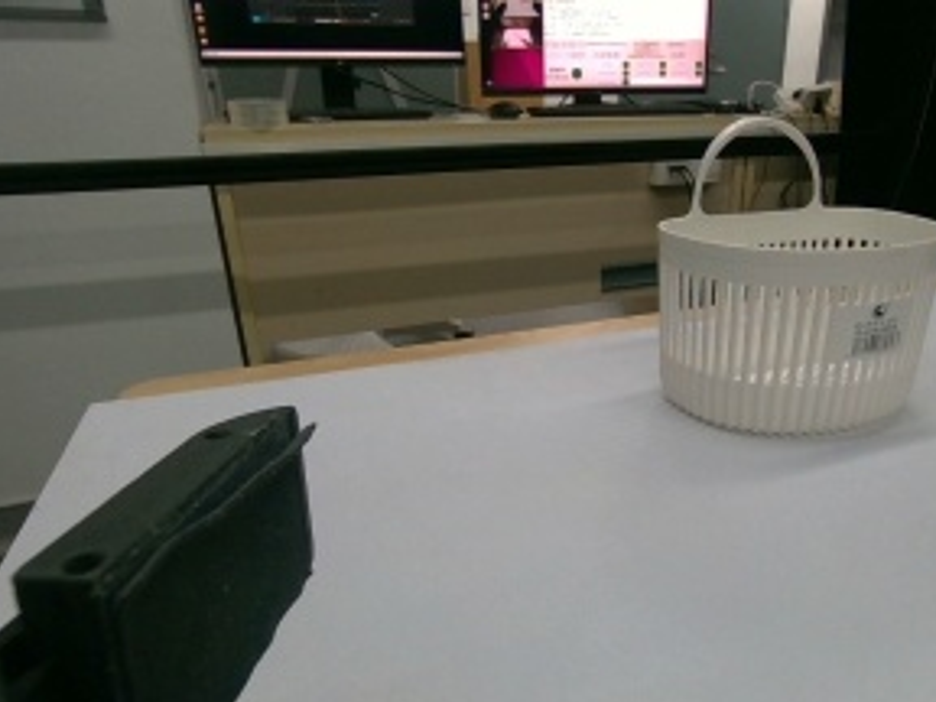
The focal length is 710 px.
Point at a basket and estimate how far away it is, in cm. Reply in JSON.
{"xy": [794, 287], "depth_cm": 34.1}
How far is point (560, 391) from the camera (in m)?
0.442
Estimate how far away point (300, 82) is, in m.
1.854
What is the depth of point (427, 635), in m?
0.242
